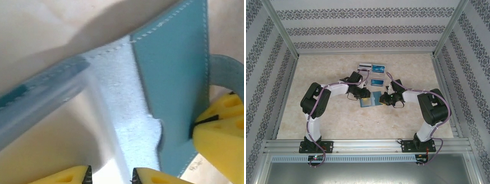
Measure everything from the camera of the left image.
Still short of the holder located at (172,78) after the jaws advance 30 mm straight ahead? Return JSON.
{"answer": true}
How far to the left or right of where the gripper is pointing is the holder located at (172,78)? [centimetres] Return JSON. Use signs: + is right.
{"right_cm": 3.0}
